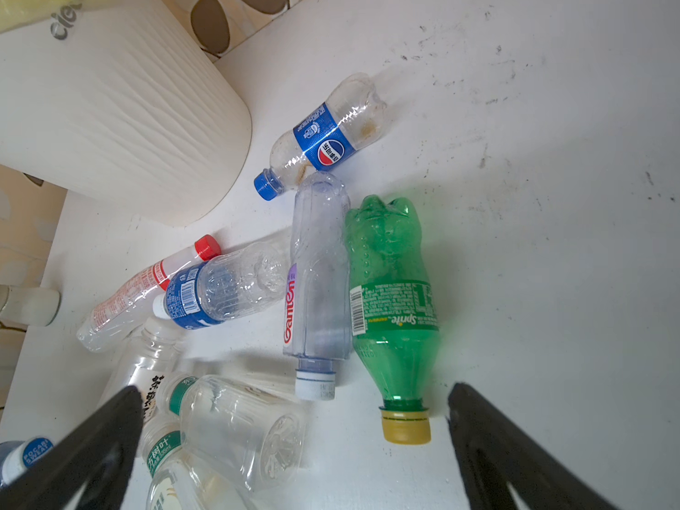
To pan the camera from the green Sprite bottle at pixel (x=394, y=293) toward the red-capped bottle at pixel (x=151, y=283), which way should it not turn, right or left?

Right.

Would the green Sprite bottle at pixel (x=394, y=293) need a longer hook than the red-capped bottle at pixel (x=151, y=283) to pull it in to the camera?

No.

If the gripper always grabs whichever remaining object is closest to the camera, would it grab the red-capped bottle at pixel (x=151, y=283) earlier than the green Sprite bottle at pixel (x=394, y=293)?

No.

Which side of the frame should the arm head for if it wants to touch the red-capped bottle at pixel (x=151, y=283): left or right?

Left.

